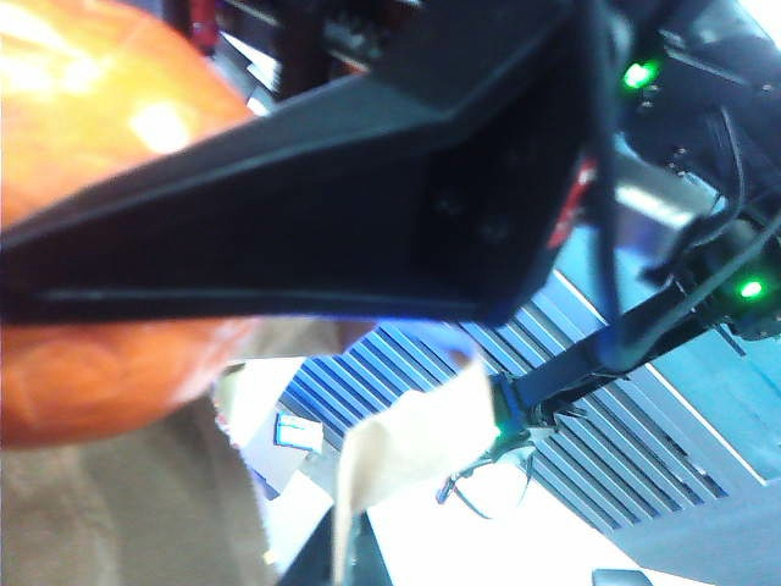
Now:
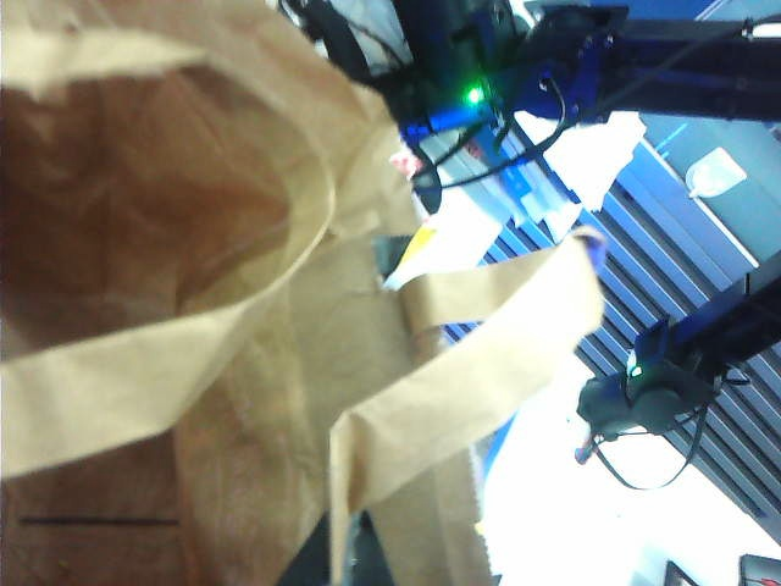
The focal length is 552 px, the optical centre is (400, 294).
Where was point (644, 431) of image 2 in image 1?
[494, 465]
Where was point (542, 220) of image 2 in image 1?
hidden
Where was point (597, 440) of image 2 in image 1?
[454, 477]
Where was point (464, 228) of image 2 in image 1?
hidden
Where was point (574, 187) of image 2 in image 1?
hidden
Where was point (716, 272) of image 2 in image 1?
[552, 309]
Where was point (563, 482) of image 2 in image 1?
[426, 525]
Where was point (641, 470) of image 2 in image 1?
[497, 502]
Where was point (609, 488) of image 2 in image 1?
[470, 524]
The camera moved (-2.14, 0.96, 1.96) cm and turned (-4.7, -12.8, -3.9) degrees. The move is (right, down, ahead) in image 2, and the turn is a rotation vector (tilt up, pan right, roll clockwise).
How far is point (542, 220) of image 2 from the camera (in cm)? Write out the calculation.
Same point in image 1: hidden, so can't triangulate
Depth by eye ≈ 68.5 cm
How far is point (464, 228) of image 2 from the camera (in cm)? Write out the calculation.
Same point in image 1: hidden, so can't triangulate
Depth by eye ≈ 65.3 cm
